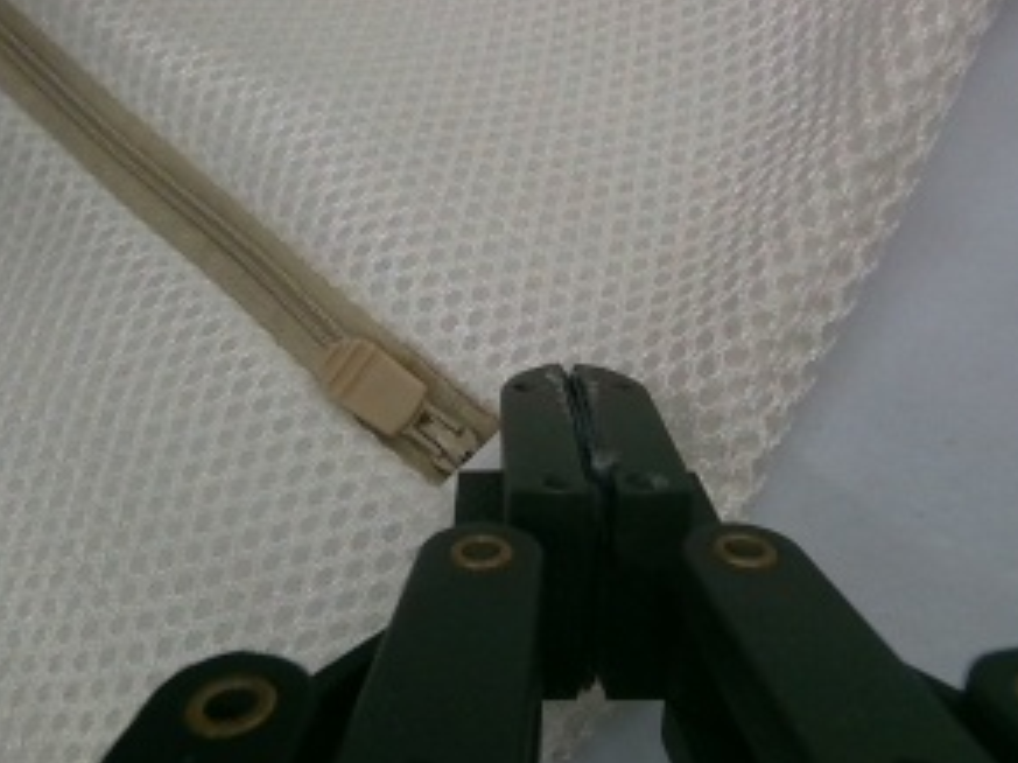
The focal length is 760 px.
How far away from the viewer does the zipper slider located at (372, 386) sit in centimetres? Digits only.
9.8
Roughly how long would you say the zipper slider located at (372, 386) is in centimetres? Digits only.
2.3
